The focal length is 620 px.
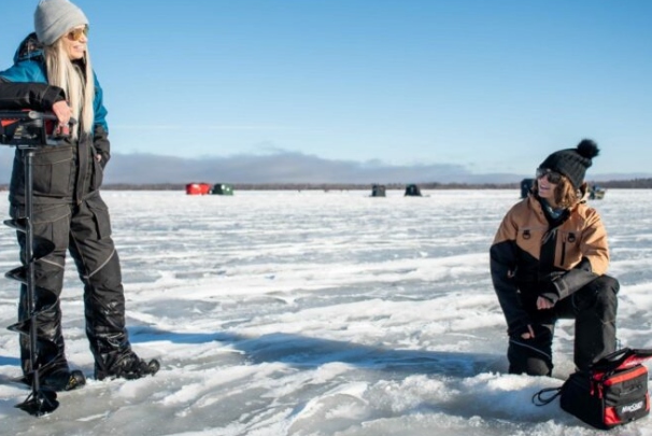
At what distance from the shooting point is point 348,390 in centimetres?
277

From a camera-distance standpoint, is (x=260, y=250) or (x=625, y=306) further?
(x=260, y=250)

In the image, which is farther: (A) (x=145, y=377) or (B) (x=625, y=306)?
(B) (x=625, y=306)

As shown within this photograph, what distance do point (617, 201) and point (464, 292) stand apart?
29655 millimetres

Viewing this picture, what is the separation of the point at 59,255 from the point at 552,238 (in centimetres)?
230

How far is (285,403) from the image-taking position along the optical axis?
2689mm

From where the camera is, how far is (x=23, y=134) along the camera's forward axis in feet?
8.01

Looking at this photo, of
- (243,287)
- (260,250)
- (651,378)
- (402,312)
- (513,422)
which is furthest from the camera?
(260,250)

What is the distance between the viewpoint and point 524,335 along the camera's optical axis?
291 centimetres

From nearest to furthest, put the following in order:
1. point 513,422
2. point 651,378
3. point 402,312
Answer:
point 513,422 → point 651,378 → point 402,312

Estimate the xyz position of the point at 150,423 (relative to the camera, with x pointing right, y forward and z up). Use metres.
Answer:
(-0.71, 2.46, -0.82)

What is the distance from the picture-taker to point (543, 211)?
3019mm

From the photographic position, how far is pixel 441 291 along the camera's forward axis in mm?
5505

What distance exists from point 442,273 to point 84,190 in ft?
14.4

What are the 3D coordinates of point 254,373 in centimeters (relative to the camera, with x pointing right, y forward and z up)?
(-37, 314, -79)

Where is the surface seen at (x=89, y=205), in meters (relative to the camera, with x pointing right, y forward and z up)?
(-1.12, 2.94, 0.06)

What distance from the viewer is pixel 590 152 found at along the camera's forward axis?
2974mm

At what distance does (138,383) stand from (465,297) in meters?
2.96

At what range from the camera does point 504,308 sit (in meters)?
3.04

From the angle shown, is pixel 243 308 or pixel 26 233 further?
pixel 243 308

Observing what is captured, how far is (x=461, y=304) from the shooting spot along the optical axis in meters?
4.85

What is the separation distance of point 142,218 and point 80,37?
48.4 ft

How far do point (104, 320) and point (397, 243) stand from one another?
699 cm
